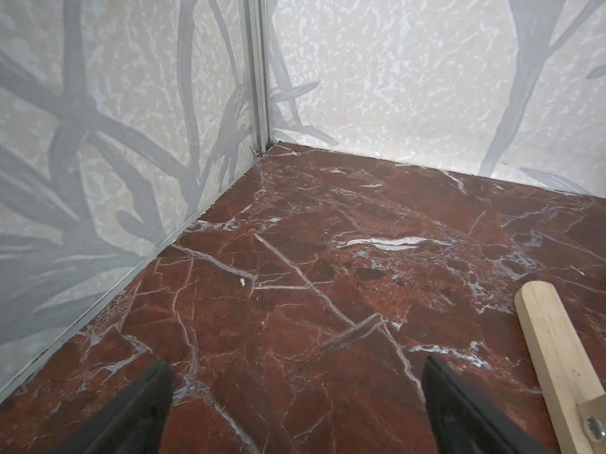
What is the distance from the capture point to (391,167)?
403 millimetres

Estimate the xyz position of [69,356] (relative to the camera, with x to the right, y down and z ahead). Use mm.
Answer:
(-173, 90, 184)

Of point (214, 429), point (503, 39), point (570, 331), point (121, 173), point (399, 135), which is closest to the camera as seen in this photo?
point (214, 429)

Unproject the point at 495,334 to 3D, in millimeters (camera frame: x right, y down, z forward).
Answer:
(152, 79, 205)

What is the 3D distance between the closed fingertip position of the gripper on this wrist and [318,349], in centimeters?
10.5

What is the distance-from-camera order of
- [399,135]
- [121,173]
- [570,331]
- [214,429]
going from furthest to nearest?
[399,135] → [121,173] → [570,331] → [214,429]

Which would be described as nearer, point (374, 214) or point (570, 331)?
point (570, 331)

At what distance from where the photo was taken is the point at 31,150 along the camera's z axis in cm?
19.9

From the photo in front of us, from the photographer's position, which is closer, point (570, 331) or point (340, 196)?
point (570, 331)

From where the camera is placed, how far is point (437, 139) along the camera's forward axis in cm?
41.7

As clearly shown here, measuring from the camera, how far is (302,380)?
0.177 m

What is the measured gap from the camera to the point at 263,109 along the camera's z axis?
0.461 metres

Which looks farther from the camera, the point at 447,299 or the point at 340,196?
the point at 340,196

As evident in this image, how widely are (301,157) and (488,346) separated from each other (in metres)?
0.330

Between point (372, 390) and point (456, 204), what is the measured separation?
0.253 meters

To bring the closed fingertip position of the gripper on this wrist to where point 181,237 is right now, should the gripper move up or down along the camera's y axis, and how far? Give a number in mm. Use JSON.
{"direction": "up", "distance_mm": 40}

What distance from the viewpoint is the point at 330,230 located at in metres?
0.291

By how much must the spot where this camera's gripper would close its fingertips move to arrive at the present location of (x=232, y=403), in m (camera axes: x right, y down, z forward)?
(-0.044, 0.058, 0.070)

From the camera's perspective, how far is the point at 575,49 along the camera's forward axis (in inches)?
12.27

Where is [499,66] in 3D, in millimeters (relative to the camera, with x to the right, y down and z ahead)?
(260, -200, 342)

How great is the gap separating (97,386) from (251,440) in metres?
0.112

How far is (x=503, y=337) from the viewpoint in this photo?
0.203 m

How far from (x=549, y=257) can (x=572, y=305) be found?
5.7 cm

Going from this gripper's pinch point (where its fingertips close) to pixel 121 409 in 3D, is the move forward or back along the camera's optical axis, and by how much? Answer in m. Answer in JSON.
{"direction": "back", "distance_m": 0.027}

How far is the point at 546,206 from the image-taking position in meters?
0.331

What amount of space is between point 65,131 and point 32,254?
103mm

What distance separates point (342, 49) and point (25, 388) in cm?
48.9
